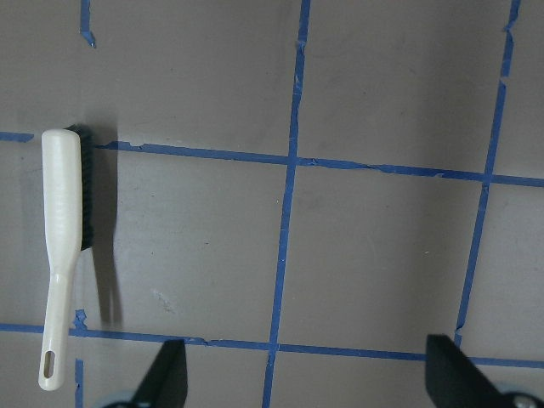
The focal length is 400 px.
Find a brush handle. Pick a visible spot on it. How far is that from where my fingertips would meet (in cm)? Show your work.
Where the fingertips would meet: pixel (302, 346), depth ≈ 16.0 cm
Brush handle: pixel (61, 148), depth ≈ 40.7 cm
Forward = object depth − fingertip depth = 40.7 − 16.0 = 24.7 cm
Right of the fingertips ≈ -23.1 cm
Down from the fingertips ≈ -11.5 cm
Distance = √(forward² + right² + down²) = √(24.7² + (-23.1)² + (-11.5)²) = 35.7 cm
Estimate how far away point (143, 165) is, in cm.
46.7
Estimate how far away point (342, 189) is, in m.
0.48
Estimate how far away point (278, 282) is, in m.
0.49
